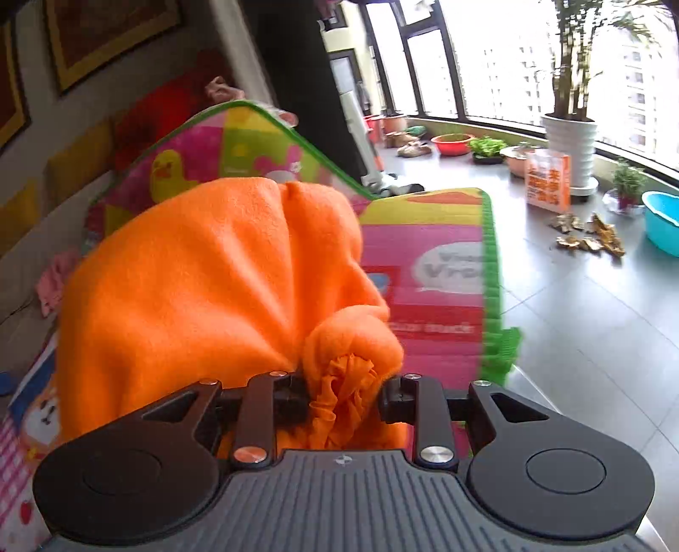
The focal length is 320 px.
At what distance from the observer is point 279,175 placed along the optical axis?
1.812 feet

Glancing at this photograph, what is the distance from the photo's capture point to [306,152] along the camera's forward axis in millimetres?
551

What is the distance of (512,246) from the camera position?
1054 mm

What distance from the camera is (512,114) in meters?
1.937

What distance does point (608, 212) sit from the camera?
1.079m

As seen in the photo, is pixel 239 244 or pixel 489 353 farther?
pixel 489 353

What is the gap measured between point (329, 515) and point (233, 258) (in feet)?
0.342

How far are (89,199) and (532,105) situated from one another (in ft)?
8.828

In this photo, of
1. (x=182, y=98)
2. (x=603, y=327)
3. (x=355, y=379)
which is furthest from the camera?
(x=182, y=98)

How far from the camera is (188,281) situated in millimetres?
116

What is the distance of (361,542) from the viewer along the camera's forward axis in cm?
3.5

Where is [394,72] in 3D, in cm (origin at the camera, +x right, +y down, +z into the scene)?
(54.6, -235.4, 285.7)

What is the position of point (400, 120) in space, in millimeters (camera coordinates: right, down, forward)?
(559, -1657, 2806)

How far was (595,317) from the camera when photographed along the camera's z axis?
671 millimetres

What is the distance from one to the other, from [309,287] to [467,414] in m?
0.082

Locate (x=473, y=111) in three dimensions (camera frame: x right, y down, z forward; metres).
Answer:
(1.130, -1.543, 2.292)

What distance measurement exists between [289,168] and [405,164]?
1.945 m

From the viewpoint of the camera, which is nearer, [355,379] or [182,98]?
[355,379]

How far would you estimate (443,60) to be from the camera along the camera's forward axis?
219.2cm

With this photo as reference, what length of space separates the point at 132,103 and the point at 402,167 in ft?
6.092

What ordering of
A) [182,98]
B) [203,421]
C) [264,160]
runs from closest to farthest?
1. [203,421]
2. [264,160]
3. [182,98]

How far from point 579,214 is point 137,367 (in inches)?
63.67

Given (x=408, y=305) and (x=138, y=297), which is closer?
(x=138, y=297)
